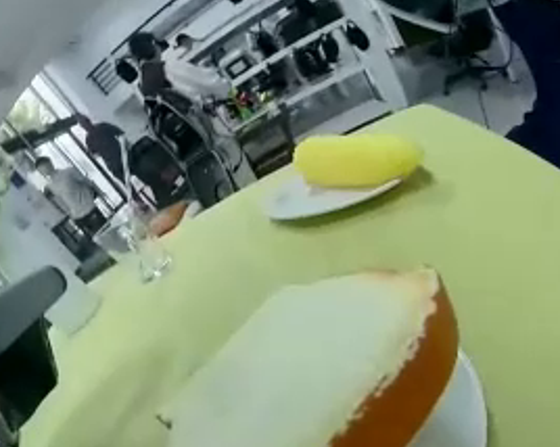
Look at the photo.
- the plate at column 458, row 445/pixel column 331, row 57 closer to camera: The plate at column 458, row 445.
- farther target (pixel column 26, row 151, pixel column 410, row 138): Pixel column 26, row 151.
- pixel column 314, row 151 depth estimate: 37.2 centimetres.
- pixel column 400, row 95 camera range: 345.9 centimetres.
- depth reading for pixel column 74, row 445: 19.9 centimetres.
